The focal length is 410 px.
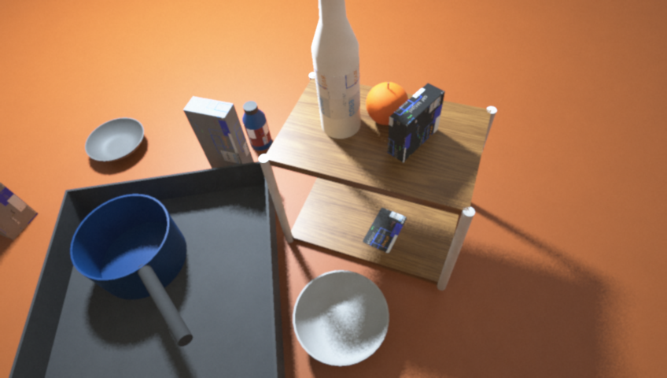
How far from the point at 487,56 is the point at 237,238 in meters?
0.79

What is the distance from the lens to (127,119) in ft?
3.26

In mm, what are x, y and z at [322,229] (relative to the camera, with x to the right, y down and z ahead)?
(-22, 78, 798)

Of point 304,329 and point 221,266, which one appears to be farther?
point 221,266

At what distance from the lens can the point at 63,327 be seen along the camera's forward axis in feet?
2.40

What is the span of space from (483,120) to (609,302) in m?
0.38

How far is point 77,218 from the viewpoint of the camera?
2.745 feet

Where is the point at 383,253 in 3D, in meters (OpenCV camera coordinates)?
(0.092, 0.118, 0.760)

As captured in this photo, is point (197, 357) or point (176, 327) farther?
point (197, 357)

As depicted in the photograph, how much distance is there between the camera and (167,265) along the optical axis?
73.7cm

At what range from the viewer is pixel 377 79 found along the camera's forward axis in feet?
3.47

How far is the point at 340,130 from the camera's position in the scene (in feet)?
1.98

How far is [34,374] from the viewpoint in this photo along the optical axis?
66.1 cm

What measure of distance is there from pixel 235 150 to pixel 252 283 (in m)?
0.27

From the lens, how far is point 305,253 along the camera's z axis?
2.580 ft

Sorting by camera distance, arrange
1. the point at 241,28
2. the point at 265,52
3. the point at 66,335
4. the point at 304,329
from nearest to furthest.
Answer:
the point at 304,329 → the point at 66,335 → the point at 265,52 → the point at 241,28

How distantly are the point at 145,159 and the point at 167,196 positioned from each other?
0.473 feet

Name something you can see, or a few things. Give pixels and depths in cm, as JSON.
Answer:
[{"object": "box", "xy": [218, 131], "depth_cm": 80.1}, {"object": "pot", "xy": [130, 246], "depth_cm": 81.3}, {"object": "bowl", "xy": [340, 317], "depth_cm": 70.6}]
